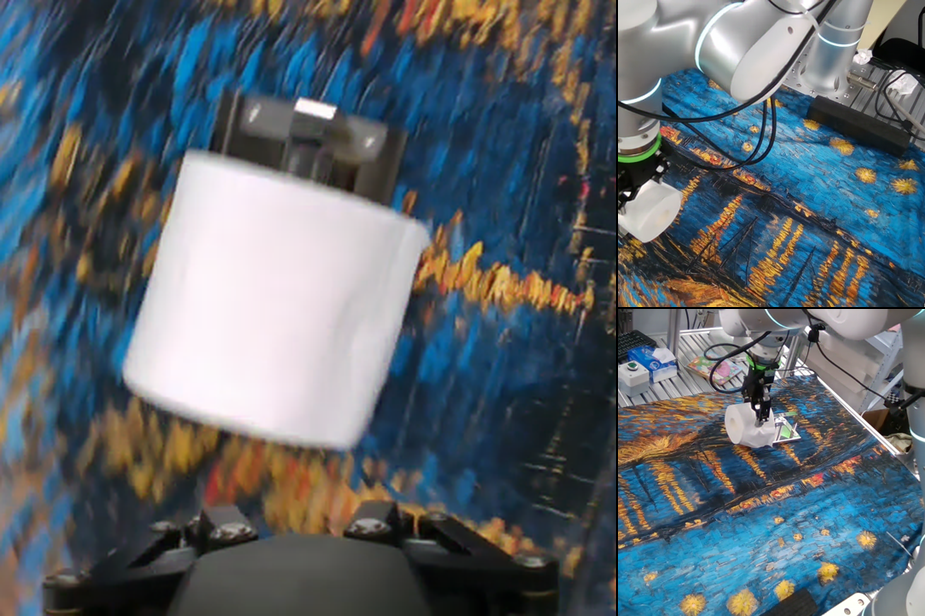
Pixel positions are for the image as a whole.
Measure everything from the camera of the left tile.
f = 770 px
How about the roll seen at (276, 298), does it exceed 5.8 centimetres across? Yes.
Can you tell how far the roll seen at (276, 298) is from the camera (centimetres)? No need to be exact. Approximately 32 centimetres.
